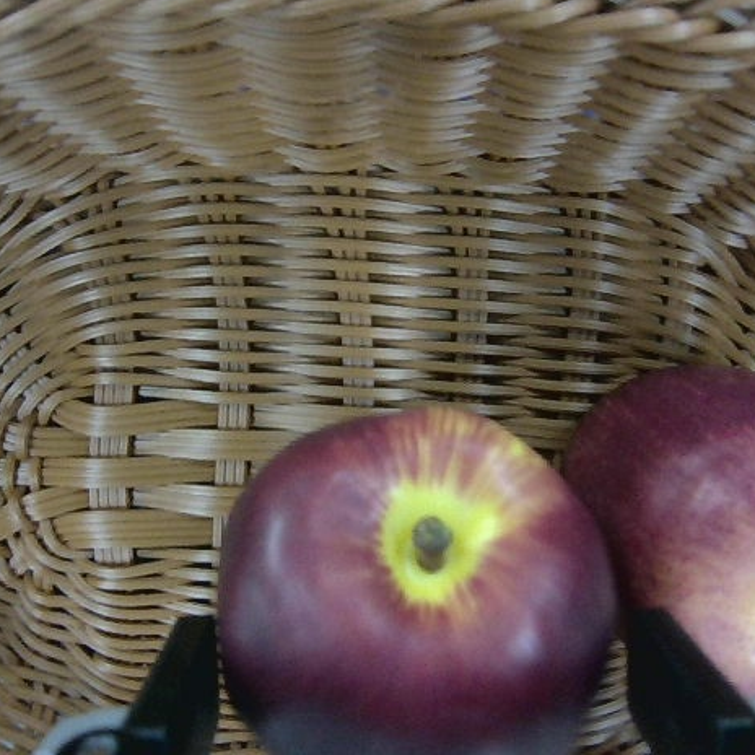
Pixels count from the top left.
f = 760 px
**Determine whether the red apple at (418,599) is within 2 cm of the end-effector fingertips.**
No.

